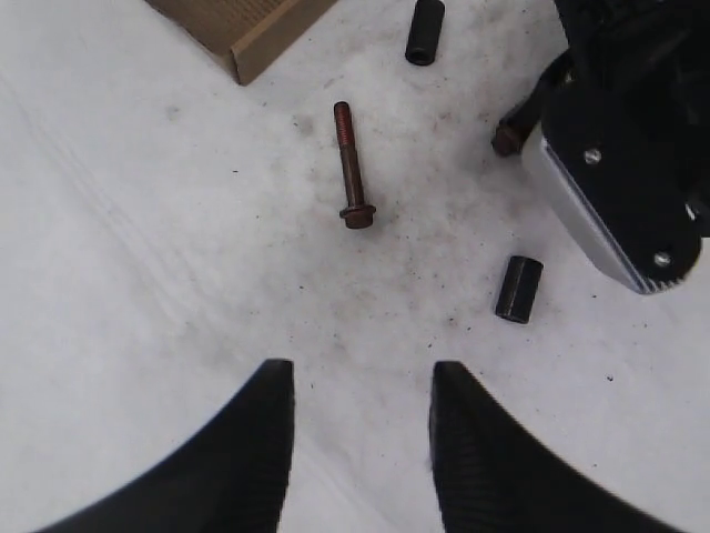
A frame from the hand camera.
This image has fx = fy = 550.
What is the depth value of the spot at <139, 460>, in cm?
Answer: 28.5 centimetres
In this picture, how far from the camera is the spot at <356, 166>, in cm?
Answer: 30.6 centimetres
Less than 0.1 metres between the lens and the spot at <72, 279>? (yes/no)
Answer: no
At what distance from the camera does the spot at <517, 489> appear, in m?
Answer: 0.071 metres
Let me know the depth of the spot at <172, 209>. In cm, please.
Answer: 30.7 centimetres
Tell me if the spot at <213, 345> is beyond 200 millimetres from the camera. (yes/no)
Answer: yes
